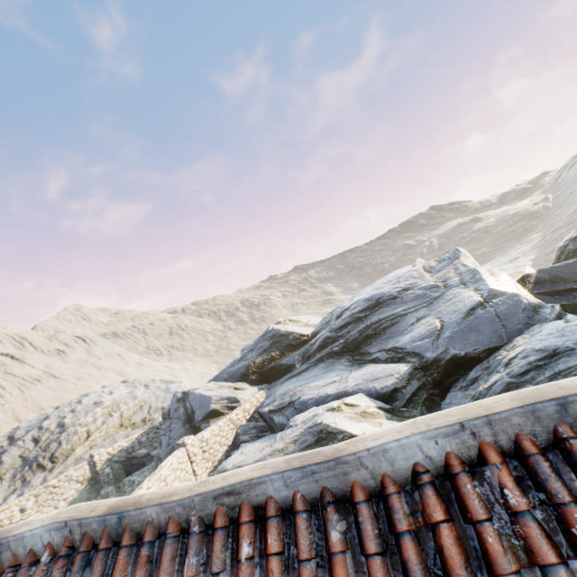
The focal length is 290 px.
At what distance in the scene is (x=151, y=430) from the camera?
20531 mm

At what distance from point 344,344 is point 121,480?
16165 millimetres

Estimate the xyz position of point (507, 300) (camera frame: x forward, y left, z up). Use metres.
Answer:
(12.27, -9.30, -0.52)

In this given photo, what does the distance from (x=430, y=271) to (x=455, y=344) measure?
24.8ft

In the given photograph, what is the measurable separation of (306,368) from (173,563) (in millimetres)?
17331

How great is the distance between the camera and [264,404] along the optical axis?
55.1 feet

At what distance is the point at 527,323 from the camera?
11.7 meters

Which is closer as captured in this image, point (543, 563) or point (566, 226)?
point (543, 563)

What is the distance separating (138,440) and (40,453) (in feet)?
25.4

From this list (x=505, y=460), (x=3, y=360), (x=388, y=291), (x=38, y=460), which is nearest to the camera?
(x=505, y=460)

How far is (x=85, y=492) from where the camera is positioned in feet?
55.3

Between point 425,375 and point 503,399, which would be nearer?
point 503,399

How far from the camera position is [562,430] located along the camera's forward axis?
4.86ft

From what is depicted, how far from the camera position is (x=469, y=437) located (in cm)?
160

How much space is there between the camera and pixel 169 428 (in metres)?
17.5

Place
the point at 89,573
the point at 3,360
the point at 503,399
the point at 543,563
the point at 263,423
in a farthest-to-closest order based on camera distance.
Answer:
the point at 3,360
the point at 263,423
the point at 89,573
the point at 503,399
the point at 543,563

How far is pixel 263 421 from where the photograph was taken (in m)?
16.7

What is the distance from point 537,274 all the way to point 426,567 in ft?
59.4

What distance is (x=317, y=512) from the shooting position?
5.68ft

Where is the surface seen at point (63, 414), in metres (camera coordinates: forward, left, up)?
(25.34, 19.76, -11.05)

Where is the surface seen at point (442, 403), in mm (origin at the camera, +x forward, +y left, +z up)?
(11641, -6202, -4638)

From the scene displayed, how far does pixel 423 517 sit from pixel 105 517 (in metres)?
2.20

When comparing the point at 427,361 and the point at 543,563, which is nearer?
the point at 543,563
